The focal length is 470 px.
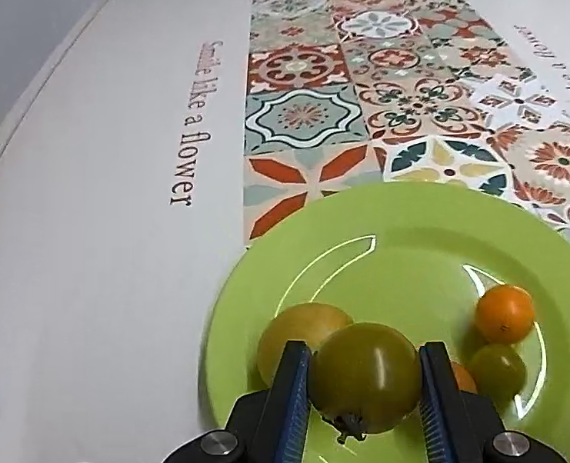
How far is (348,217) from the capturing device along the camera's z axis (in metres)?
0.28

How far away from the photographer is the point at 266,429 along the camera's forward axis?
0.08m

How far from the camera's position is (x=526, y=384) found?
0.680 feet

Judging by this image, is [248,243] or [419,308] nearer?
[419,308]

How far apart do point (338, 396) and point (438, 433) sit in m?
0.03

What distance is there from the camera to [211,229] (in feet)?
1.03

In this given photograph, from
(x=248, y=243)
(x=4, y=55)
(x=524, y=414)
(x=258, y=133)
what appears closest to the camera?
(x=524, y=414)

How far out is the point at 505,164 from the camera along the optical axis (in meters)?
0.33

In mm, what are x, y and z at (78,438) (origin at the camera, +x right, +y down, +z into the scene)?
(-116, 110, 223)

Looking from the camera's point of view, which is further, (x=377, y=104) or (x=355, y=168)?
(x=377, y=104)

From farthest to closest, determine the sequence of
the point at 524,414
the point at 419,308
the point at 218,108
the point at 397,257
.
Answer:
the point at 218,108 > the point at 397,257 > the point at 419,308 > the point at 524,414

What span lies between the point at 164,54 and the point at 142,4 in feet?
0.74

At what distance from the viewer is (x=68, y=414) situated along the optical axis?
9.21 inches

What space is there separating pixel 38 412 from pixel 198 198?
183 mm

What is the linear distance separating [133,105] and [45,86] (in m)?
0.18

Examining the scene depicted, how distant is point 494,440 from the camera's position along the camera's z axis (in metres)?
0.07

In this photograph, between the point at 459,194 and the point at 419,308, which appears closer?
the point at 419,308

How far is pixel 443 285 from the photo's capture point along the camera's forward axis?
0.839 feet

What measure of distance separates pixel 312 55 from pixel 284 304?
0.31m

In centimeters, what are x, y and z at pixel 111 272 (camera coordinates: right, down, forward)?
(-11.6, 2.7, 30.1)

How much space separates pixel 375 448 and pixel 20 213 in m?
0.33

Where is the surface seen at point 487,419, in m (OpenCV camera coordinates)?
(0.038, 0.037, 0.080)

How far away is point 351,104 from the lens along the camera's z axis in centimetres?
39.7
